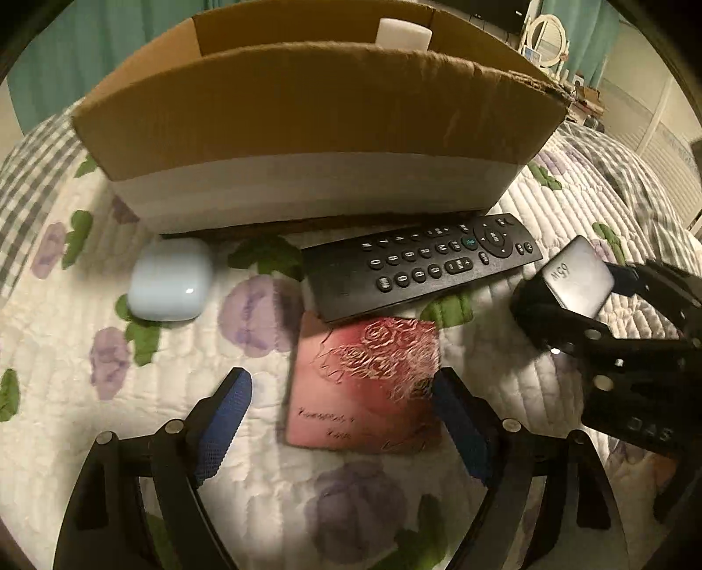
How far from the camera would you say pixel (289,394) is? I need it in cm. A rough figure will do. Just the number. 11
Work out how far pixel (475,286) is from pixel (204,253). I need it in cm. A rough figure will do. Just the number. 15
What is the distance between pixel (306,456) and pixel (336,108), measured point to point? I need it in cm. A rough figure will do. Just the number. 14
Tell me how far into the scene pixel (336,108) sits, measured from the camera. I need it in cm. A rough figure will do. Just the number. 7
